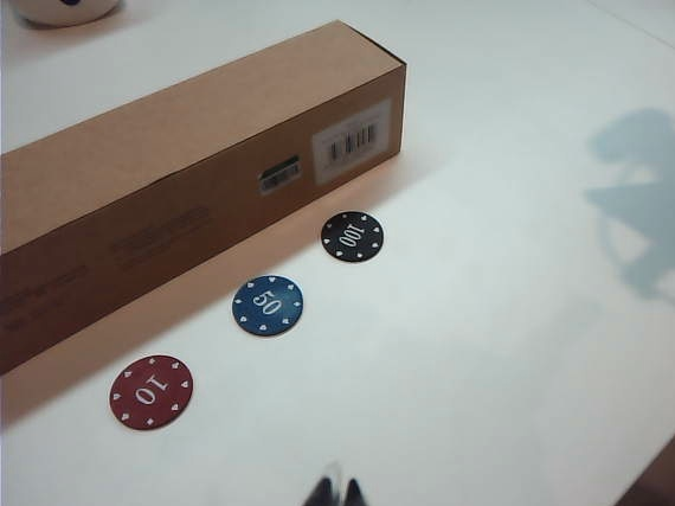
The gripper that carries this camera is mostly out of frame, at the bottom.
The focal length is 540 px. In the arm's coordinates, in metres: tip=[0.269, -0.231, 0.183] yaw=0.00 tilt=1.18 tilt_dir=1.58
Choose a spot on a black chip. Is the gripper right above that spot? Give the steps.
Black chip: at (354, 235)
Going straight down, the gripper lands: below the picture
Offset right in the picture ≈ -0.015 m
Offset up in the picture ≈ 0.202 m
Picture right, in the arm's axes = (cos(yaw), sin(yaw)) = (cos(0.00), sin(0.00)) = (1.000, 0.000)
Picture up, in the arm's axes = (-sin(yaw), cos(yaw)) = (0.000, 1.000)
Move = offset right · picture right + offset up · picture up = -0.015 · (1.000, 0.000) + 0.202 · (0.000, 1.000) = (-0.015, 0.202) m
Target = tip + move = (0.269, -0.231) + (-0.015, 0.202) = (0.254, -0.029) m
Distance to move = √((-0.015)² + 0.202²) = 0.203 m
Lined up (within 0.02 m)? 0.203 ≥ 0.02, so no
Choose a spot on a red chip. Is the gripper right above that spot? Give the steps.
Red chip: at (150, 392)
Going straight down, the gripper lands: below the picture
Offset right in the picture ≈ -0.109 m
Offset up in the picture ≈ 0.094 m
Picture right, in the arm's axes = (cos(yaw), sin(yaw)) = (cos(0.00), sin(0.00)) = (1.000, 0.000)
Picture up, in the arm's axes = (-sin(yaw), cos(yaw)) = (0.000, 1.000)
Move = offset right · picture right + offset up · picture up = -0.109 · (1.000, 0.000) + 0.094 · (0.000, 1.000) = (-0.109, 0.094) m
Target = tip + move = (0.269, -0.231) + (-0.109, 0.094) = (0.160, -0.137) m
Distance to move = √((-0.109)² + 0.094²) = 0.144 m
Lined up (within 0.02 m)? 0.144 ≥ 0.02, so no
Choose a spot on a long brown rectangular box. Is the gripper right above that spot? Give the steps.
Long brown rectangular box: at (179, 166)
Going straight down, the gripper lands: below the picture
Offset right in the picture ≈ -0.096 m
Offset up in the picture ≈ 0.180 m
Picture right, in the arm's axes = (cos(yaw), sin(yaw)) = (cos(0.00), sin(0.00)) = (1.000, 0.000)
Picture up, in the arm's axes = (-sin(yaw), cos(yaw)) = (0.000, 1.000)
Move = offset right · picture right + offset up · picture up = -0.096 · (1.000, 0.000) + 0.180 · (0.000, 1.000) = (-0.096, 0.180) m
Target = tip + move = (0.269, -0.231) + (-0.096, 0.180) = (0.173, -0.051) m
Distance to move = √((-0.096)² + 0.180²) = 0.204 m
Lined up (within 0.02 m)? 0.204 ≥ 0.02, so no
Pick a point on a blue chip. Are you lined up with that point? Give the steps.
Blue chip: at (269, 303)
Going straight down, the gripper lands: below the picture
Offset right in the picture ≈ -0.060 m
Offset up in the picture ≈ 0.148 m
Picture right, in the arm's axes = (cos(yaw), sin(yaw)) = (cos(0.00), sin(0.00)) = (1.000, 0.000)
Picture up, in the arm's axes = (-sin(yaw), cos(yaw)) = (0.000, 1.000)
Move = offset right · picture right + offset up · picture up = -0.060 · (1.000, 0.000) + 0.148 · (0.000, 1.000) = (-0.060, 0.148) m
Target = tip + move = (0.269, -0.231) + (-0.060, 0.148) = (0.209, -0.083) m
Distance to move = √((-0.060)² + 0.148²) = 0.160 m
Lined up (within 0.02 m)? 0.160 ≥ 0.02, so no
